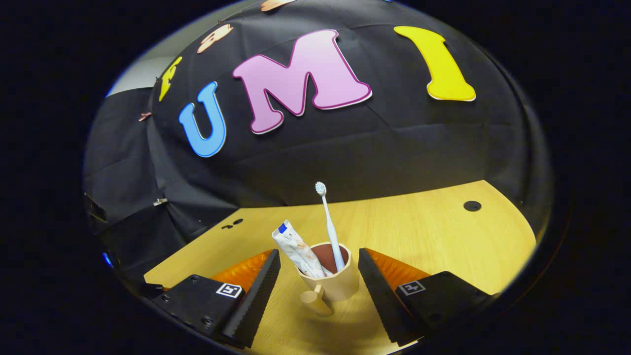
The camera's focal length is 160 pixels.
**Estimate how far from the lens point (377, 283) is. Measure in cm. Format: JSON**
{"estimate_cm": 8.2}

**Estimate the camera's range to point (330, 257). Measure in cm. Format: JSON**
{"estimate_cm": 21.2}

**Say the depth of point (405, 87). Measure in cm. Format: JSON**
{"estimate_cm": 27.6}

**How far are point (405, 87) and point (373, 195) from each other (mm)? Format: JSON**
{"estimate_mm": 375}

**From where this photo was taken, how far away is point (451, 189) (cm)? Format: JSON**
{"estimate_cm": 35.1}

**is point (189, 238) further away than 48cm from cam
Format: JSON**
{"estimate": true}

